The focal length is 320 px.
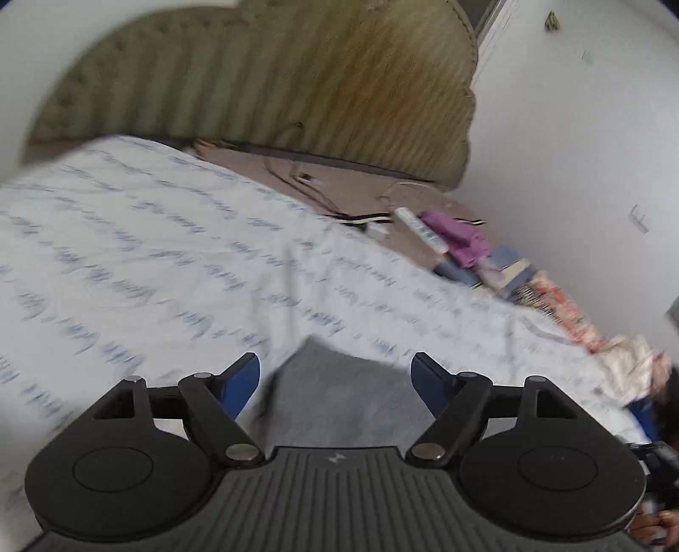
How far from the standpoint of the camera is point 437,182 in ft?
5.560

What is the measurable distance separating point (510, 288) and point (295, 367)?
35.44 inches

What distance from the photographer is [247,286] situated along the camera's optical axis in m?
0.315

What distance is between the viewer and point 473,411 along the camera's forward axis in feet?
0.247

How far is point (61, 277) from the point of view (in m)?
0.202

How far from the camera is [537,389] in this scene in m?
0.082

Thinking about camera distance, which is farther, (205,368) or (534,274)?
(534,274)

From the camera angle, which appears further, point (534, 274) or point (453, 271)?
point (534, 274)

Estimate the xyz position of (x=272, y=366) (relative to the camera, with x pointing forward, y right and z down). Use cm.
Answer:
(26.0, -5.3, 7.1)

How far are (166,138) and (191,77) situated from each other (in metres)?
0.147

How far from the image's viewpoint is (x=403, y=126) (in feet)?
3.664

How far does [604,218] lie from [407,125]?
4.594 feet

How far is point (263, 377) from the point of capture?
0.247 m

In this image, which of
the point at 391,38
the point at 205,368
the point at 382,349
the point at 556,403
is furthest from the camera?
the point at 391,38

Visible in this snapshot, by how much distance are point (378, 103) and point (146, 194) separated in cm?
86.4

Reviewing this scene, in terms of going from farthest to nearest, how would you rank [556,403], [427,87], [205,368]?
[427,87] > [205,368] > [556,403]

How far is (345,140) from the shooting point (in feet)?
3.198

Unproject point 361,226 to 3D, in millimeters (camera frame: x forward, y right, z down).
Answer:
(693, 57, -122)

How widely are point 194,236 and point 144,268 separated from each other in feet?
0.265

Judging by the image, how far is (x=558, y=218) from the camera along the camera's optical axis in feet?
5.214

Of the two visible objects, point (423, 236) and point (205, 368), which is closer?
point (205, 368)

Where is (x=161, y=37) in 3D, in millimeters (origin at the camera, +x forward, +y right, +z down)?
(406, -337, -473)

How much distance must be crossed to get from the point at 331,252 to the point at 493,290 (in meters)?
0.541
